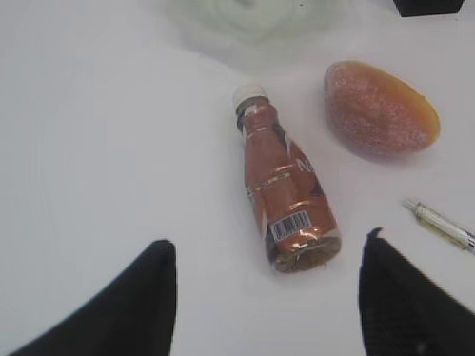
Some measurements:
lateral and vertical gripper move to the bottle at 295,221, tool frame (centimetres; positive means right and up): (+2, -9)
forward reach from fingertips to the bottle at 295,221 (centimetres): 19
